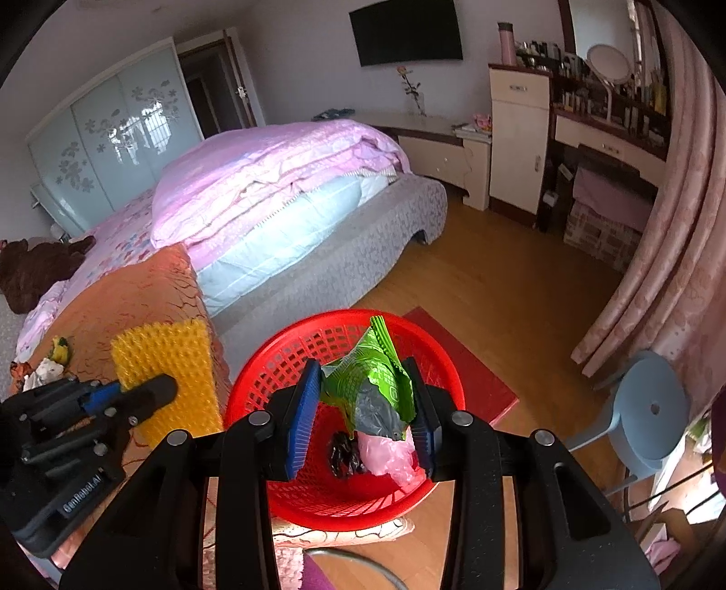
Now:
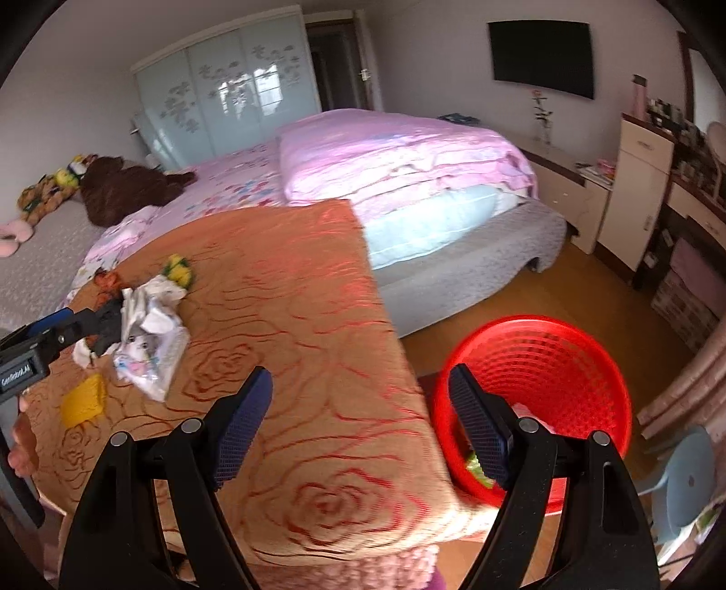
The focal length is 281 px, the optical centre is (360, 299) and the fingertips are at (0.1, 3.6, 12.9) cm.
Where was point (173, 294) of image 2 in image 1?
[55, 371]
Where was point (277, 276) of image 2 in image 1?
[114, 337]
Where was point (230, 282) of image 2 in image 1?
[90, 350]
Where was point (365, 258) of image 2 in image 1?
[187, 300]
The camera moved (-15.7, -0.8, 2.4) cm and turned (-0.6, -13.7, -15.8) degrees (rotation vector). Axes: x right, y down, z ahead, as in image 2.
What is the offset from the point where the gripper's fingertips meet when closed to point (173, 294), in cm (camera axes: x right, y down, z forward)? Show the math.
In image 1: (55, 371)
Lens distortion: too large to triangulate
Estimated depth ≈ 25.5 cm
Right of the camera ≈ -20.3 cm
Down from the camera ≈ -0.5 cm
From the fingertips = (right, down, depth) - fingertips = (-20.3, -0.5, 25.5) - (0.1, 3.6, 12.9) = (-20.4, -4.1, 12.6) cm
Would closing now pinch that exact spot? no
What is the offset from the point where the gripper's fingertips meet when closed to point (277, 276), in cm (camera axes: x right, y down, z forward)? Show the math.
In image 1: (114, 337)
Lens distortion: too large to triangulate
Estimated depth ≈ 29.7 cm
Right of the camera ≈ -9.1 cm
Down from the camera ≈ -2.5 cm
From the fingertips = (right, down, depth) - fingertips = (-9.1, -2.5, 29.7) - (0.1, 3.6, 12.9) = (-9.2, -6.1, 16.8) cm
Would closing now pinch that exact spot? no
